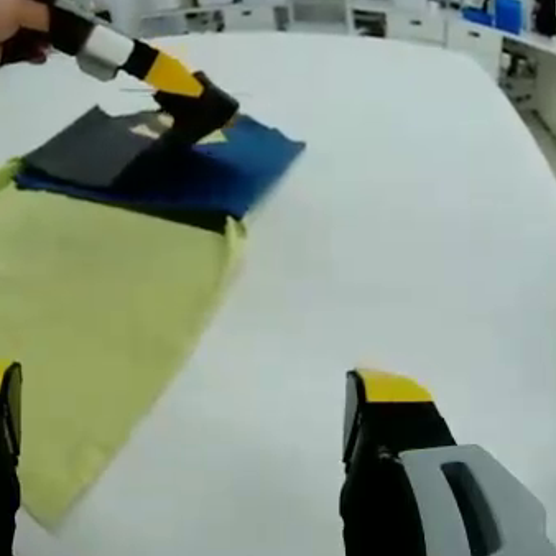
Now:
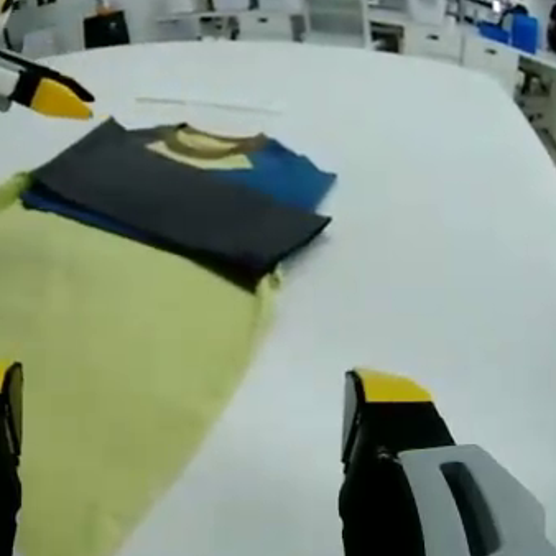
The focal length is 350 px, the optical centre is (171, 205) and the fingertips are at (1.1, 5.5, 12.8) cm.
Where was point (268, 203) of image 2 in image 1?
[239, 168]
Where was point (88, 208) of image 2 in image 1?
[75, 183]
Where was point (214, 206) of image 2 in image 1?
[189, 173]
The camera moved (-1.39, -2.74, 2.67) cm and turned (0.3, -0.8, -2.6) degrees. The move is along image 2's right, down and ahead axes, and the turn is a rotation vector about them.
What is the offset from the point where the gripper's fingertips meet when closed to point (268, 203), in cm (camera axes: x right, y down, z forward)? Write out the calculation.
In image 1: (239, 168)
Lens distortion: small
Without the rotation = (239, 168) rotated by (-0.3, 0.8, 2.6) degrees = (246, 173)
Disparity in y = 173 - 203 = -30 px
Pixels from centre = 173 - 205 = -32 px
Depth = (focal length × move down - pixels from centre × move ahead) / disparity = (350 × (-2.74) - (-32) × 2.67) / (-30) = (-959 - (-85.44)) / (-30) = -873.56 / (-30) = 29.1 cm
Right of the camera ≈ 8.4 cm
Down from the camera ≈ -0.2 cm
From the fingertips = (right, down, depth) - fingertips = (8.4, -0.2, 29.1) - (1.1, 5.5, 12.8) = (7.3, -5.7, 16.3) cm
Would closing now pinch that exact spot? no
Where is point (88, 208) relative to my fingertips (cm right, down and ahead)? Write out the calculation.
In image 1: (75, 183)
Lens distortion: small
Without the rotation = (75, 183) rotated by (-0.3, 0.8, 2.6) degrees = (81, 181)
Disparity in y = 181 - 208 = -27 px
Pixels from centre = 181 - 205 = -24 px
Depth = (focal length × move down - pixels from centre × move ahead) / disparity = (350 × (-2.74) - (-24) × 2.67) / (-27) = (-959 - (-64.08)) / (-27) = -894.92 / (-27) = 33.1 cm
Right of the camera ≈ -8.0 cm
Down from the camera ≈ 0.2 cm
From the fingertips = (right, down, depth) - fingertips = (-8.0, 0.2, 33.1) - (1.1, 5.5, 12.8) = (-9.1, -5.3, 20.3) cm
Would closing now pinch that exact spot? no
